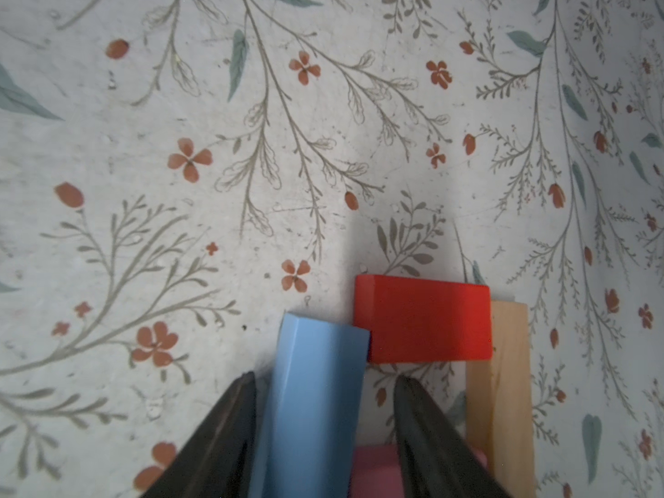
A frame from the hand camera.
(1) how much do i slide the jaws over and up or down so they're lined up on the red block at column 423, row 323
Solution: 3.6 cm right, 0.2 cm up
(2) Please estimate how far the red block at column 423, row 323 lies ahead of the gripper tips along its pointing axis.
Solution: Roughly 2.7 cm
(3) Give the end-effector-frame move to the light blue block at column 316, row 377, all three parts.
Solution: 0.5 cm left, 0.2 cm up, 0.4 cm forward
(4) The gripper tips — how far from the tan block at column 506, row 377?
Solution: Roughly 8.5 cm
